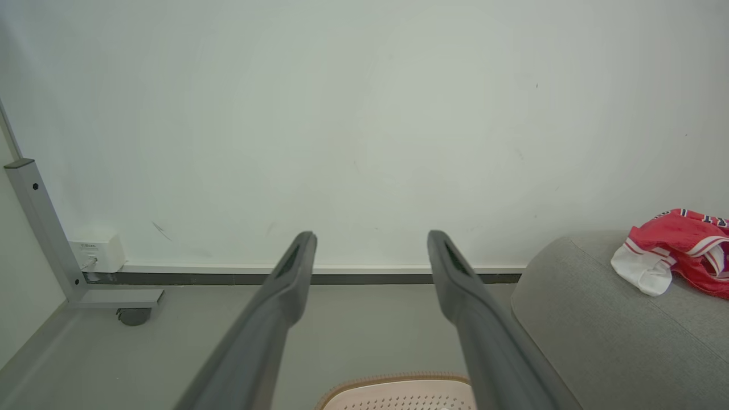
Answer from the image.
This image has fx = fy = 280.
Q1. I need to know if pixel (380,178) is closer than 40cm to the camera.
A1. no

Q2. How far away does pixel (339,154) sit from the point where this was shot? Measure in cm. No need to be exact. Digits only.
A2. 65

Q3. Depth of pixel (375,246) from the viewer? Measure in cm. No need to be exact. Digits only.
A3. 79

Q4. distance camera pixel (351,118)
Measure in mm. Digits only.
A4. 615

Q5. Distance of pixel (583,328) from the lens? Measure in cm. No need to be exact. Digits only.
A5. 49

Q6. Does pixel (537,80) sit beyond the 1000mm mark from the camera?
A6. no

